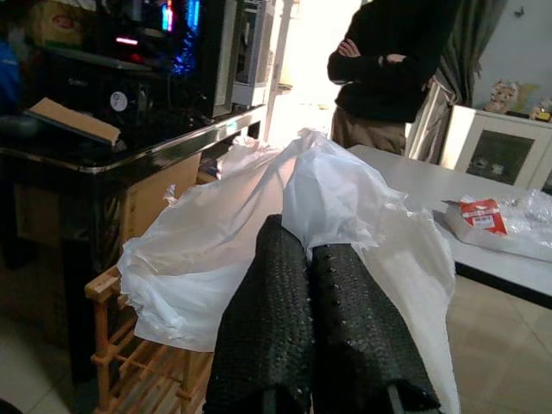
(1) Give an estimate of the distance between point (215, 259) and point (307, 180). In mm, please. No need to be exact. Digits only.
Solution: 50
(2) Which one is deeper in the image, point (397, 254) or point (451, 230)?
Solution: point (451, 230)
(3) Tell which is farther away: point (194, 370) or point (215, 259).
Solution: point (194, 370)
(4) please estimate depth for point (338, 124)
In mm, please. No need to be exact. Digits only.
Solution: 1269
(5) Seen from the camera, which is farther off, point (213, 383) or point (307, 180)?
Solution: point (307, 180)
